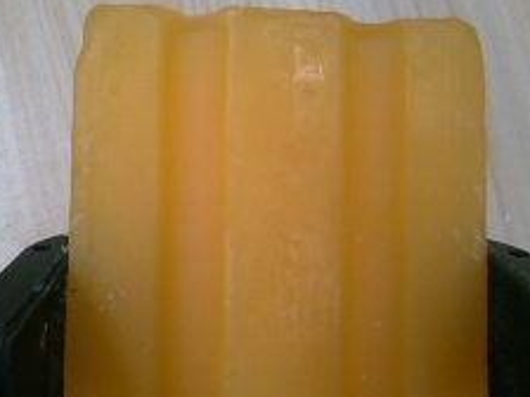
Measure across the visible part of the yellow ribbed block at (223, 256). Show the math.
Actual size ≈ 6.8 cm
Opposite edges: (72, 256), (486, 256)
Size in pixels = 486 - 72 = 414 px
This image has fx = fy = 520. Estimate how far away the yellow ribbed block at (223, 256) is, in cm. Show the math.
Depth = focal length × actual size / size in pixels = 520 × 6.8 / 414 = 8.5 cm
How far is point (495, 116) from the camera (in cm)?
20.6
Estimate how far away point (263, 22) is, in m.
0.09
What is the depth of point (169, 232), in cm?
8.4
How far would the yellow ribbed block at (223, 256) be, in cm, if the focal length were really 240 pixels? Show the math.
Depth = focal length × actual size / size in pixels = 240 × 6.8 / 414 = 3.9 cm
